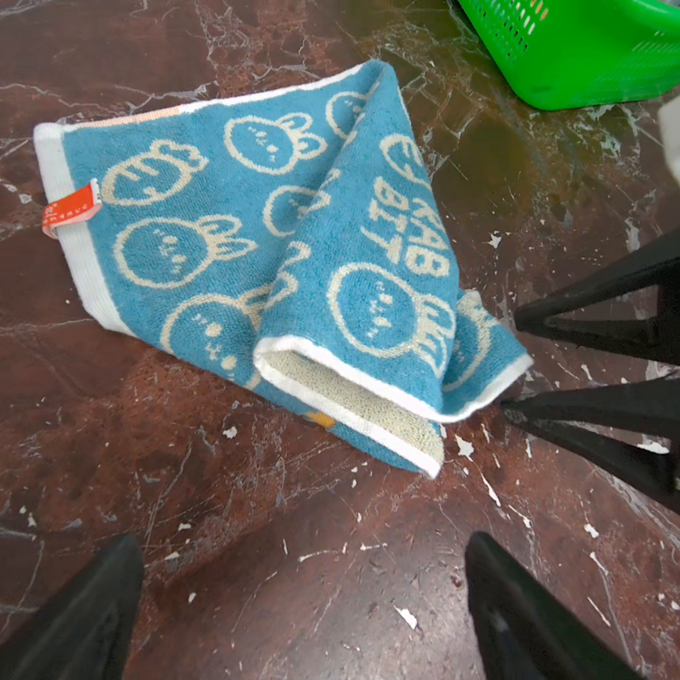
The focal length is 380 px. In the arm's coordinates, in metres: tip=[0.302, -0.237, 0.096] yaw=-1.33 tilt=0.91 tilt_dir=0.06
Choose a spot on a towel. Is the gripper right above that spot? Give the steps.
Towel: at (262, 251)
Spot straight below the gripper: (257, 543)
Error right in the image ≈ -0.006 m
Error up in the image ≈ 0.136 m
Image right, in the arm's axes = (cos(yaw), sin(yaw)) = (cos(-1.33), sin(-1.33)) = (0.238, -0.971)
Image up, in the arm's axes = (-sin(yaw), cos(yaw)) = (0.971, 0.238)
Move = error right × image right + error up × image up = -0.006 × (0.238, -0.971) + 0.136 × (0.971, 0.238) = (0.131, 0.038) m
Goal = tip + move = (0.302, -0.237) + (0.131, 0.038) = (0.433, -0.199) m
Length of the move = √(0.131² + 0.038²) = 0.136 m
Lined up (within 0.02 m)? 0.136 ≥ 0.02, so no
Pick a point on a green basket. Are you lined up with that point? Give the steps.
Green basket: at (576, 52)
Spot straight below the gripper: (257, 543)
Error right in the image ≈ 0.214 m
Error up in the image ≈ 0.302 m
Image right, in the arm's axes = (cos(yaw), sin(yaw)) = (cos(-1.33), sin(-1.33)) = (0.238, -0.971)
Image up, in the arm's axes = (-sin(yaw), cos(yaw)) = (0.971, 0.238)
Move = error right × image right + error up × image up = 0.214 × (0.238, -0.971) + 0.302 × (0.971, 0.238) = (0.344, -0.136) m
Goal = tip + move = (0.302, -0.237) + (0.344, -0.136) = (0.646, -0.373) m
Length of the move = √(0.344² + (-0.136)²) = 0.370 m
Lined up (within 0.02 m)? 0.370 ≥ 0.02, so no
